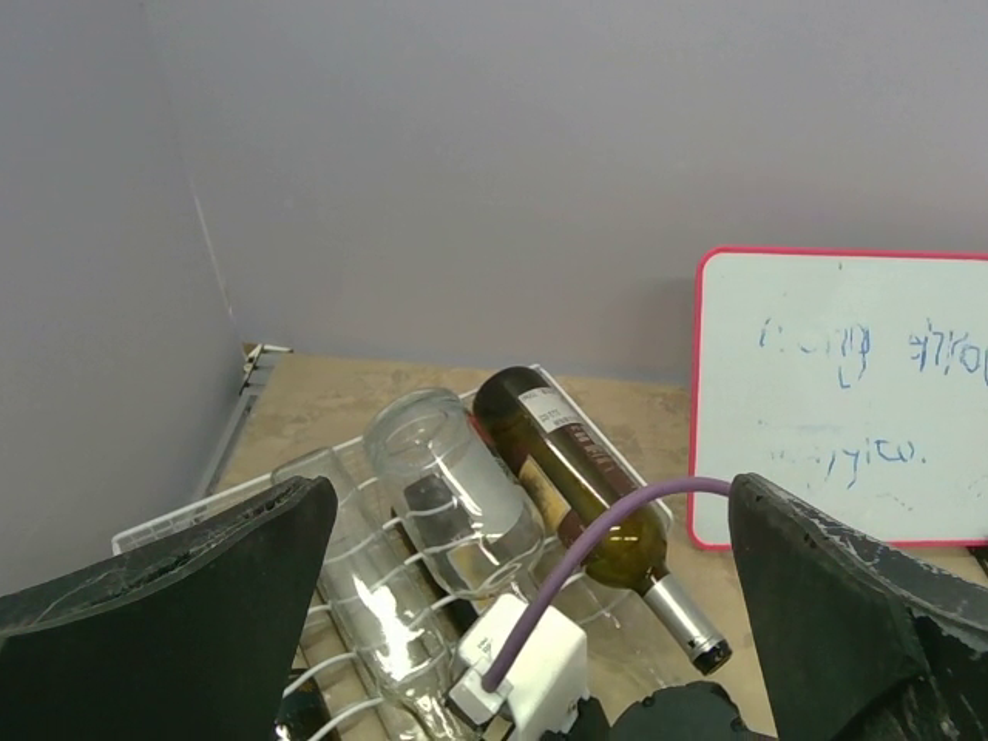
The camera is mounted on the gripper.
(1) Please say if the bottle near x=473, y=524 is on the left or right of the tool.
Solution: Left.
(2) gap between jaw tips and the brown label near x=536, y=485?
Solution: 38.6 cm.
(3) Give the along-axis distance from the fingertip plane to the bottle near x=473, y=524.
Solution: 16.4 cm.
